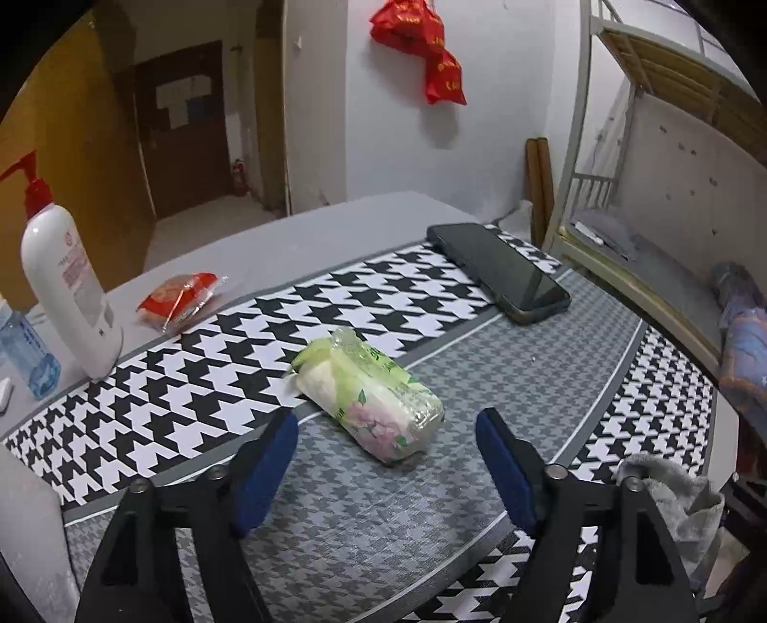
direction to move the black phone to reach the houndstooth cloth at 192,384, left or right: left
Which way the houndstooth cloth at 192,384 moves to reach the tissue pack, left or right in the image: right.
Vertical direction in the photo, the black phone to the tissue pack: down.
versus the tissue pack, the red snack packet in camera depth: farther
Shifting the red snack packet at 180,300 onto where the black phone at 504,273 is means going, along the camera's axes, 27 cm to the right, 3 cm up and 5 cm forward.
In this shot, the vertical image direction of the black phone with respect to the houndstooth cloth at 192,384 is up.
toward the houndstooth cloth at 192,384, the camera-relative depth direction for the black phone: closer
